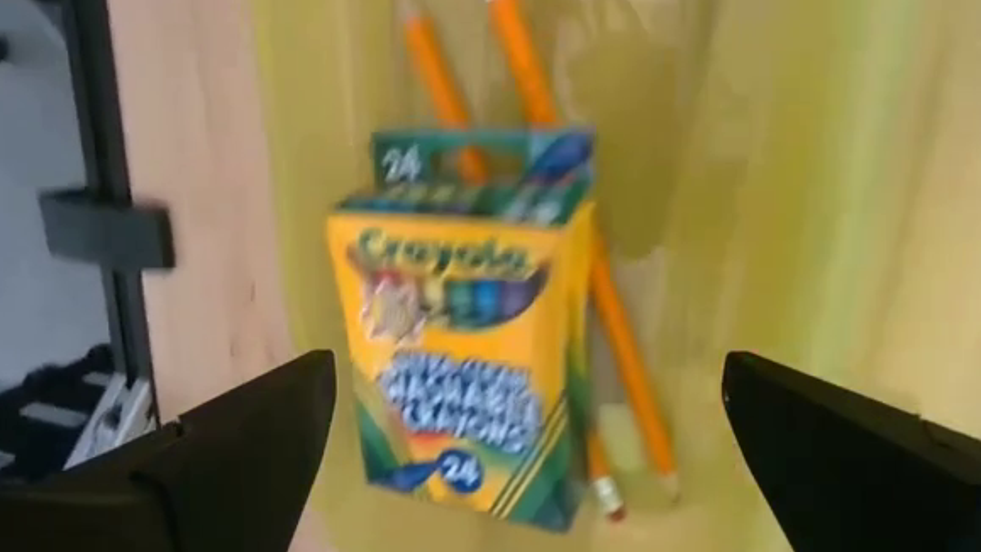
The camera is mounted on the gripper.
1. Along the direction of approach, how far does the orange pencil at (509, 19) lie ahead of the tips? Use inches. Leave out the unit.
2.7
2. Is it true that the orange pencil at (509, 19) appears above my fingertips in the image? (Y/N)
Y
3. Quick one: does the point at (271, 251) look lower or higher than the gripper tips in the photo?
higher
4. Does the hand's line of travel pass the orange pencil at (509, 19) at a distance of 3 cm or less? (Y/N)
N
